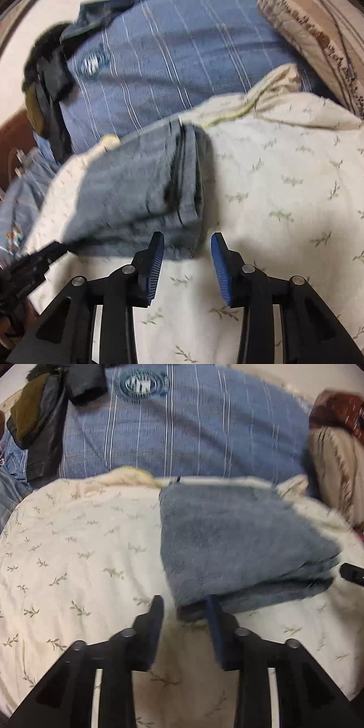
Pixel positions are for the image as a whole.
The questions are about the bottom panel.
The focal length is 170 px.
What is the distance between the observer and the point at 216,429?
0.364 metres

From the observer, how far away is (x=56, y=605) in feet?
0.472

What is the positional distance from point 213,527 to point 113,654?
0.457 feet

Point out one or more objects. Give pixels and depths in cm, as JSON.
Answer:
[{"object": "blue striped cover", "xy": [196, 428], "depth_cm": 36.1}, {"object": "cream sheet", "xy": [70, 560], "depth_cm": 19.3}, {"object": "pants", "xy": [241, 546], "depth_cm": 15.2}]

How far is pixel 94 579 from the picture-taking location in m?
0.177

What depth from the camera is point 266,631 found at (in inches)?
5.73

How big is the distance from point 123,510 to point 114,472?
5.40 inches

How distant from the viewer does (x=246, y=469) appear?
1.327ft

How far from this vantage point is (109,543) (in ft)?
0.737

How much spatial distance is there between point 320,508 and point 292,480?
0.117 m

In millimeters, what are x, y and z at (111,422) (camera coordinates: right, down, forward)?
(-182, -322, 335)

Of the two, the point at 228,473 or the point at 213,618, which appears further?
the point at 228,473

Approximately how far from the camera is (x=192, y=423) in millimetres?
355

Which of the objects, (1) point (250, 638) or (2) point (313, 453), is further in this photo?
(2) point (313, 453)

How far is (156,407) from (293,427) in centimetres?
41.6

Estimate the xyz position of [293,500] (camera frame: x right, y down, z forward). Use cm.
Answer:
(30.0, -12.5, 38.6)

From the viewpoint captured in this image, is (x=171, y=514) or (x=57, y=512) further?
(x=57, y=512)

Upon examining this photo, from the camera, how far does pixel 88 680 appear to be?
0.162ft
